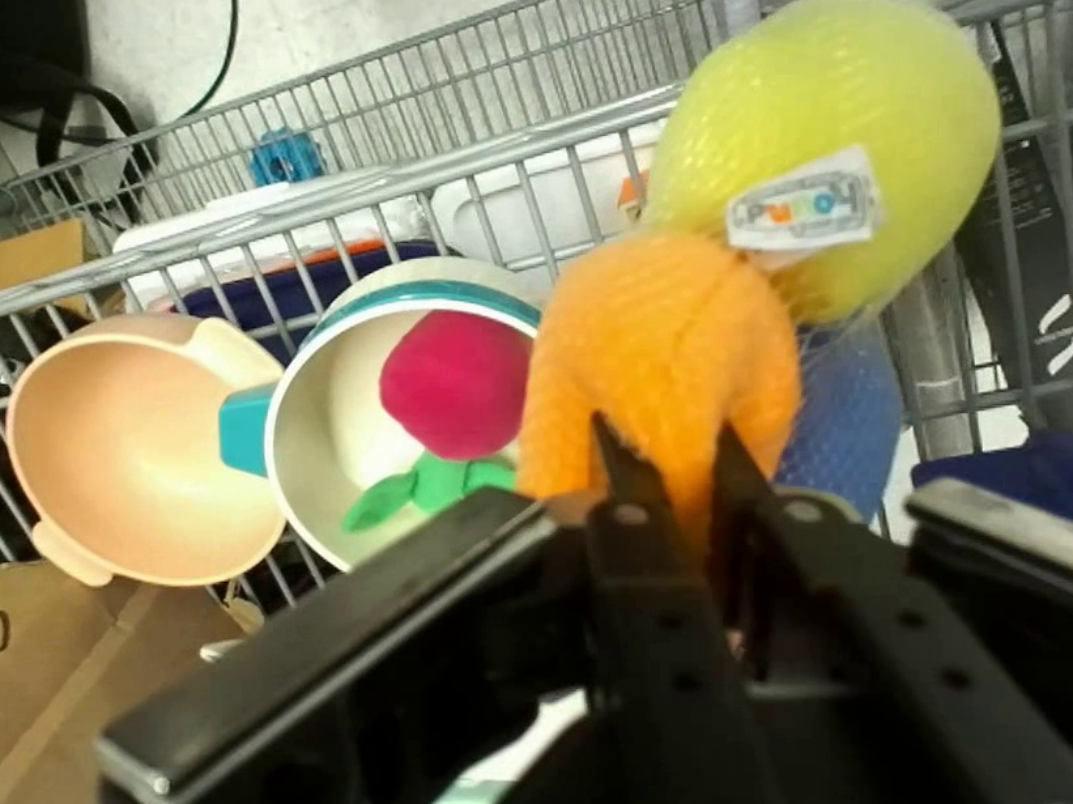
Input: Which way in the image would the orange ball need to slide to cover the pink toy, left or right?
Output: left
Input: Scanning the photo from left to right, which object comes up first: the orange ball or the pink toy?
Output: the pink toy
